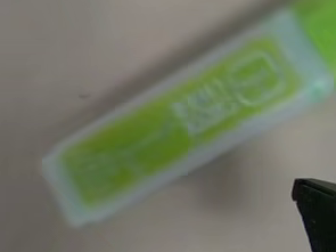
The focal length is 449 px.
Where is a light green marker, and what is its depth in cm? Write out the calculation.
Position in the image: (252, 99)
Edge pixels: (228, 40), (275, 122)
Size in the image = sqrt((275 - 228)^2 + (122 - 40)^2) = 95 px
True size: about 2.3 cm
Depth = focal length * true size / size in the image = 449 * 2.3 / 95 = 10.9 cm
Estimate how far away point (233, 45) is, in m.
0.106
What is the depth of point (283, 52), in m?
0.102
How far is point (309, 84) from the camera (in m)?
0.101
